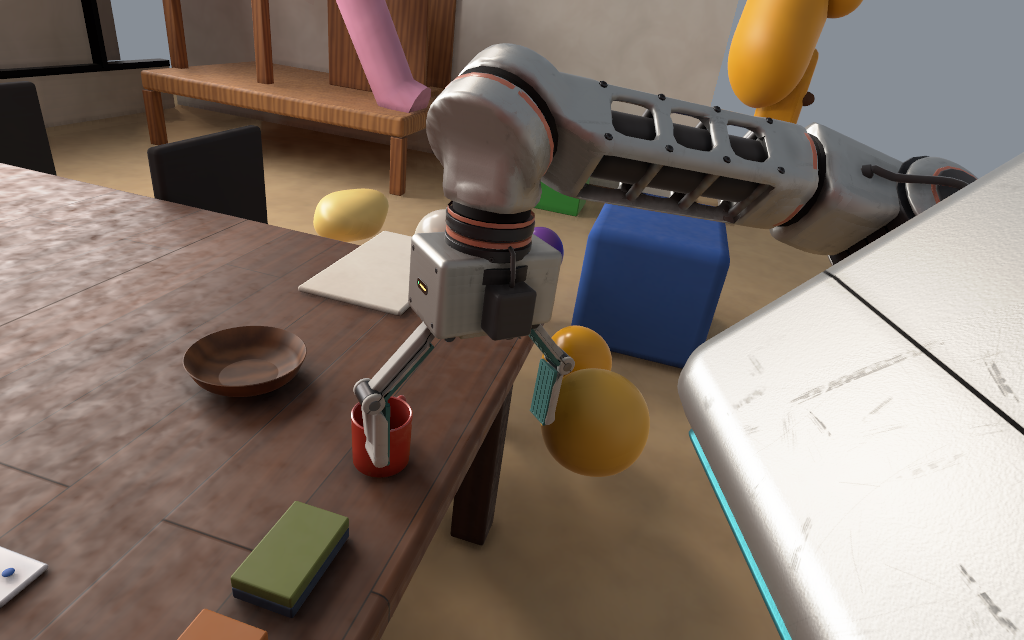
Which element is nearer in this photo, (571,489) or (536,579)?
(536,579)

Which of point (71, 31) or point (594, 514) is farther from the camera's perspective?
point (71, 31)

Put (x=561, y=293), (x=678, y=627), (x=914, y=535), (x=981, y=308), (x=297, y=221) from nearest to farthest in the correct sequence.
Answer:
(x=914, y=535), (x=981, y=308), (x=678, y=627), (x=561, y=293), (x=297, y=221)

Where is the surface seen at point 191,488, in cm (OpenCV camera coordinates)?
(-44.8, 23.6, 83.6)

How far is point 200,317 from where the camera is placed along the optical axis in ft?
4.050

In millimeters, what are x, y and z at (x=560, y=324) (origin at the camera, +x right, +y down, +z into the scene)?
(256, 24, 3157)

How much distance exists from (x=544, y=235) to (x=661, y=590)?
1778 mm

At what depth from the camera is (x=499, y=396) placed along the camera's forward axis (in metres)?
1.132

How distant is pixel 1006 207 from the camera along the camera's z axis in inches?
5.03

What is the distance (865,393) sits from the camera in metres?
0.116

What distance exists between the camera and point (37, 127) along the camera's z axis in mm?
2364

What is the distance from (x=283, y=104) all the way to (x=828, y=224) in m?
4.948

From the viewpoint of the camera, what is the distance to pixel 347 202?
322.3cm

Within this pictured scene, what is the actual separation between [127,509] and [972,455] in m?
0.936

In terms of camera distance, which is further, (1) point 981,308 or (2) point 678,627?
(2) point 678,627

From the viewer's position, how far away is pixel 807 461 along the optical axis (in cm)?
11.3

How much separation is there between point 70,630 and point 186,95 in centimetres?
521.8

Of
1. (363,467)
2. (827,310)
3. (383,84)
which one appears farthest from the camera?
(383,84)

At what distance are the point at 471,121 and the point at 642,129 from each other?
0.118 m

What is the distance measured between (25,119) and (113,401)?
2033 millimetres

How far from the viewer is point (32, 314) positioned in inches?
46.04

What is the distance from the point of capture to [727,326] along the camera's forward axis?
3380 millimetres

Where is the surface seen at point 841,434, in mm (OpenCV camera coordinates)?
(62, 22, 113)
